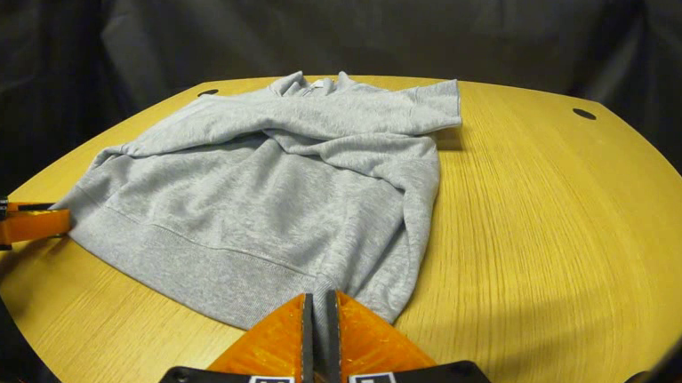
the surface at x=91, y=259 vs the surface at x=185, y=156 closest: the surface at x=91, y=259
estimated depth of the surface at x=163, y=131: 0.344 m
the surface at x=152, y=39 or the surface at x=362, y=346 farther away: the surface at x=152, y=39
